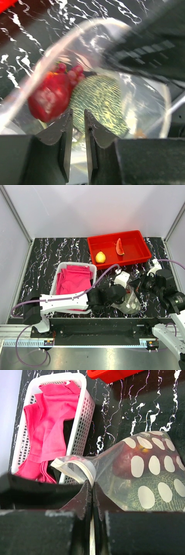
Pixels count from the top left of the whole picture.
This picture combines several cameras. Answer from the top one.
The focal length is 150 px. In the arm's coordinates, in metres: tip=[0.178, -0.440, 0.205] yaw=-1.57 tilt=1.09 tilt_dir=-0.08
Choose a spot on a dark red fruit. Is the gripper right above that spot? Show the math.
Dark red fruit: at (49, 99)
Going straight down, the gripper lands at: (66, 120)
Offset right in the picture ≈ -0.035 m
Offset up in the picture ≈ 0.027 m
Picture right, in the arm's axes = (cos(yaw), sin(yaw)) = (cos(-1.57), sin(-1.57)) = (0.001, -1.000)
Picture up, in the arm's axes = (-sin(yaw), cos(yaw)) = (1.000, 0.001)
Move = offset right · picture right + offset up · picture up = -0.035 · (0.001, -1.000) + 0.027 · (1.000, 0.001) = (0.027, 0.035) m
Goal = tip + move = (0.178, -0.440) + (0.027, 0.035) = (0.205, -0.405) m
Distance to move = √(0.027² + 0.035²) = 0.044 m
Lined up (within 0.02 m)? 0.044 ≥ 0.02, so no
